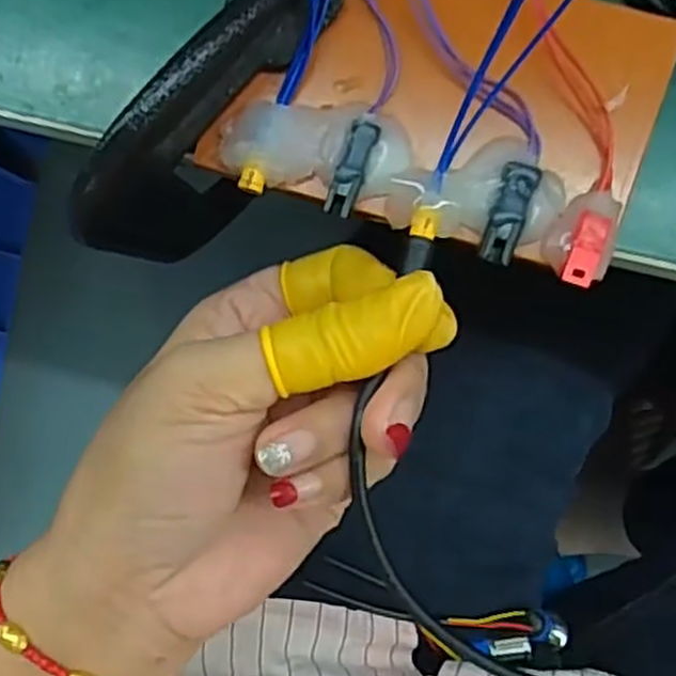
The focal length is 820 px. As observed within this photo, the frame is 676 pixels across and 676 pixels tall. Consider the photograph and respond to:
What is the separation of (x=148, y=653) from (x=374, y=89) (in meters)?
0.171

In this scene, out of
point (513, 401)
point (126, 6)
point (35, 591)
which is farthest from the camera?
point (513, 401)

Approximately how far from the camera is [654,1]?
0.232m

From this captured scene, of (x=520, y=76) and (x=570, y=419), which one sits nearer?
(x=520, y=76)

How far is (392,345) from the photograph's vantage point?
209 mm

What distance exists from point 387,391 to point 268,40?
10.1 centimetres

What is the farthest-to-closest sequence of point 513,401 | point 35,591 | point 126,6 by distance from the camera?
1. point 513,401
2. point 126,6
3. point 35,591

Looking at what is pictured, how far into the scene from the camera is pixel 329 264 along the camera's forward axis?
249mm

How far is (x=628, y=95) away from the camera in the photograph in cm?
22.8

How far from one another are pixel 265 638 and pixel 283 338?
18.4cm

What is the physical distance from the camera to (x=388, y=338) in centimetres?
20.9

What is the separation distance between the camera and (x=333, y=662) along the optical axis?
349 millimetres

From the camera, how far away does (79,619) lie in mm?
218

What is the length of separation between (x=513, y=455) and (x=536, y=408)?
2.3cm

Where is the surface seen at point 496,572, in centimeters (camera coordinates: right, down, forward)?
(7.4, 11.0, 38.0)

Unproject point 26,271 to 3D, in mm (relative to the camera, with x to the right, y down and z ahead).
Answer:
(-380, -80, 992)

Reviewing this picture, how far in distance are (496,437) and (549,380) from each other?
0.035 m

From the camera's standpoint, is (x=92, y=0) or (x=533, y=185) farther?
(x=92, y=0)

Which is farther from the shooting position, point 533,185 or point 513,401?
point 513,401

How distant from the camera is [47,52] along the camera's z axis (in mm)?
251

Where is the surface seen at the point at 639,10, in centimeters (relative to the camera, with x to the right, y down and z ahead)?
(8.1, -8.8, 23.3)

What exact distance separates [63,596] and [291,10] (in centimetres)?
17.0

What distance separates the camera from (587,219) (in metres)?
0.222
